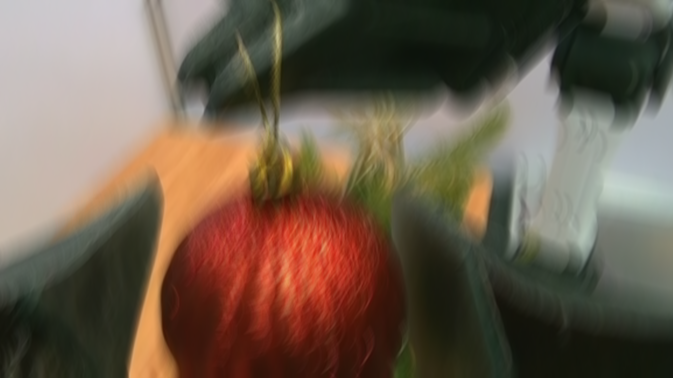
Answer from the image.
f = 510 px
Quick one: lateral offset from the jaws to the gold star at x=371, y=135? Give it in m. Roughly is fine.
right by 0.06 meters
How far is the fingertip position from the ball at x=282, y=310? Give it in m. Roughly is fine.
0.05 meters
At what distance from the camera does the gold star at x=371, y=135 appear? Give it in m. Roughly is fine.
0.31 meters
